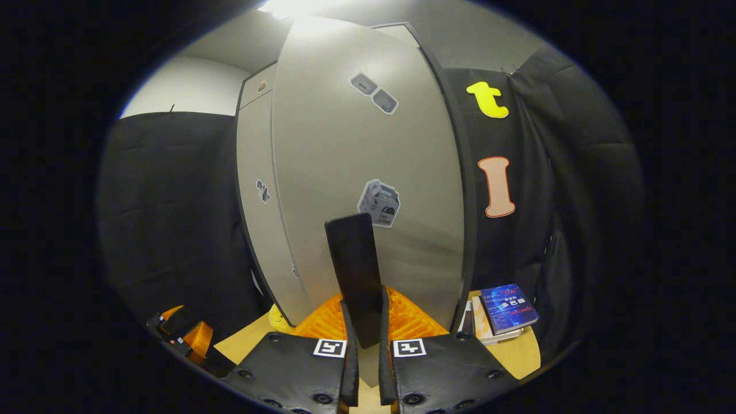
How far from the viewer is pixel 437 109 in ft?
0.744

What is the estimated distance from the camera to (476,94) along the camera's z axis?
638 mm

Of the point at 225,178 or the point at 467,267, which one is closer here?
the point at 467,267

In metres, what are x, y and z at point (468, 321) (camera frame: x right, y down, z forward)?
(0.369, 0.464, 0.495)

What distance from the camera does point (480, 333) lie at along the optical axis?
1.253 ft

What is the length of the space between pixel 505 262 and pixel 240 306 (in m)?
1.709

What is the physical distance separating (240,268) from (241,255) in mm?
119

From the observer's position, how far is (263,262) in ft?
1.407

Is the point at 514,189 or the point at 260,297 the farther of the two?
the point at 260,297

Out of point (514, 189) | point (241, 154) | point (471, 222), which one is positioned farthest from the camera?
point (514, 189)

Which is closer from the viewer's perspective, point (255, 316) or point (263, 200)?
point (263, 200)

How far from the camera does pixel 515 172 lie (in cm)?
65.8

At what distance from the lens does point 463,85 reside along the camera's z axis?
2.131 feet

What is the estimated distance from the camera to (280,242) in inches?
15.09

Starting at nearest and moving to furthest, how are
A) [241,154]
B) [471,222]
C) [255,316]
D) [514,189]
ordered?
[471,222] → [241,154] → [514,189] → [255,316]

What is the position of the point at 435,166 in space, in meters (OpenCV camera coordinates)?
(0.090, -0.069, 0.234)

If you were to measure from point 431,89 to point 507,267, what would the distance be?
3.232ft

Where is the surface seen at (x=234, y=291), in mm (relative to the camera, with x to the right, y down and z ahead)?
(-963, 653, 927)

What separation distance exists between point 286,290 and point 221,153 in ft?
4.379

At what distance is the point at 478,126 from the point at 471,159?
0.677m

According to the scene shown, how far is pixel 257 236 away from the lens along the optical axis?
1.337 feet

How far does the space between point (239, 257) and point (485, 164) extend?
1695 millimetres

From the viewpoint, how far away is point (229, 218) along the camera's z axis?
1.095 meters
